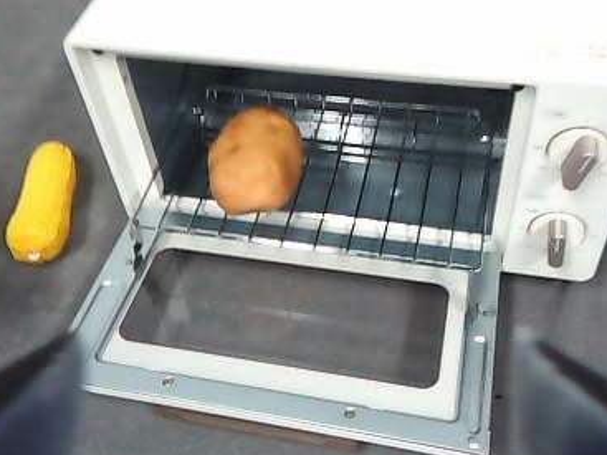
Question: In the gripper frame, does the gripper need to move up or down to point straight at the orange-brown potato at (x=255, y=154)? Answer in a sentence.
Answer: For pointing at the orange-brown potato at (x=255, y=154), the required vertical shift in the tool frame is down.

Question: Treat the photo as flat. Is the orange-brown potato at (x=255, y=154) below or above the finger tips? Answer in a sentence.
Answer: The orange-brown potato at (x=255, y=154) appears above the finger tips in the photo.

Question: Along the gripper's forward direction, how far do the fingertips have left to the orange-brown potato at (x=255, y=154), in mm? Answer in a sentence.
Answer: Ignoring sideways offset, the orange-brown potato at (x=255, y=154) is ahead of the fingertips along the gripper's axis by 359 mm.

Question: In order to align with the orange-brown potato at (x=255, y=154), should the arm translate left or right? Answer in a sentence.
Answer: In the photo, the orange-brown potato at (x=255, y=154) is found to the left of the gripper.

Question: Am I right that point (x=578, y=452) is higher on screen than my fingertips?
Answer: No.

